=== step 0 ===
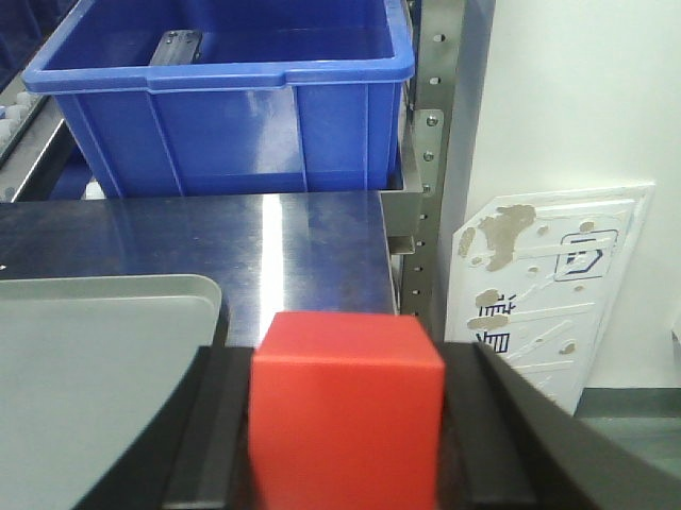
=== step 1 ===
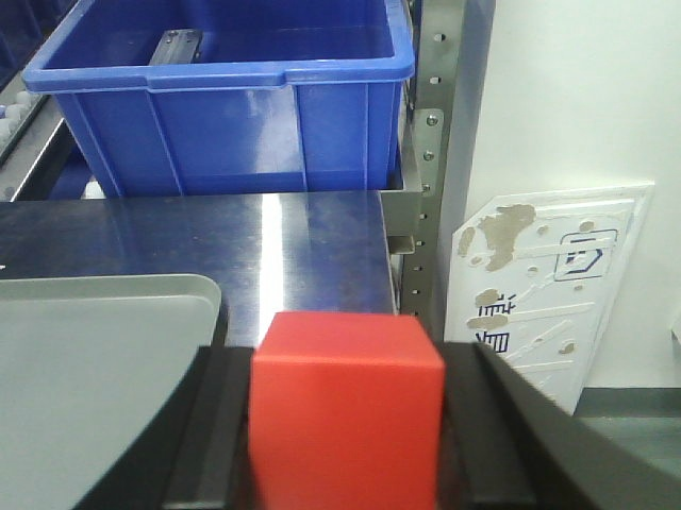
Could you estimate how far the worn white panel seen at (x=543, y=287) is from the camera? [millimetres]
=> 937 millimeters
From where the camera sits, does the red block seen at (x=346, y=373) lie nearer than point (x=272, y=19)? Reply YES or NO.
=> YES
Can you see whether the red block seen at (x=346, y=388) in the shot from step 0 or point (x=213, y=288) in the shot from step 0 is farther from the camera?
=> Point (x=213, y=288) in the shot from step 0
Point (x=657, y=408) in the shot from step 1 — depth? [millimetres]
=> 1224 millimeters
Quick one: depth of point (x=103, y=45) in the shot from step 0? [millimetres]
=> 603 millimeters
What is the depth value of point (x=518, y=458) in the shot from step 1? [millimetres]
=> 80 millimeters
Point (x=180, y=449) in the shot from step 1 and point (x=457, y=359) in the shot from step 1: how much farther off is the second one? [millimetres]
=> 26 millimeters
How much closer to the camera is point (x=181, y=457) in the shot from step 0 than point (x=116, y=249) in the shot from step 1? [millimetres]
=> 419 millimeters
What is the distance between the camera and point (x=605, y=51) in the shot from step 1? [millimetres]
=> 708 millimeters
